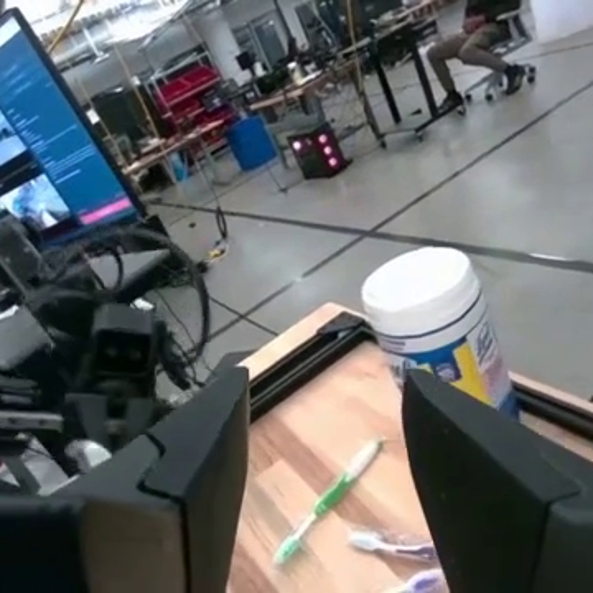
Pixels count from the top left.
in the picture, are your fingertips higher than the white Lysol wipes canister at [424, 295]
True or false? False.
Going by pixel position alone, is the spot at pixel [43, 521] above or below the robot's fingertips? Below.
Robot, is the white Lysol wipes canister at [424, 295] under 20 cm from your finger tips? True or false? False.
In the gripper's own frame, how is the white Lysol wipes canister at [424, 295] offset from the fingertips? Right 11.8 cm, down 10.7 cm and forward 34.7 cm.
